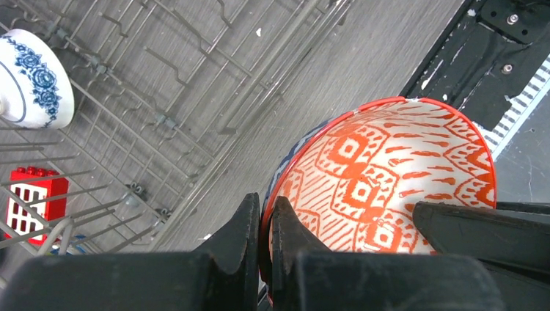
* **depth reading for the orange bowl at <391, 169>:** 0.178 m
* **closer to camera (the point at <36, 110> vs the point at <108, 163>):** the point at <36, 110>
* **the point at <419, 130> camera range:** 0.156 m
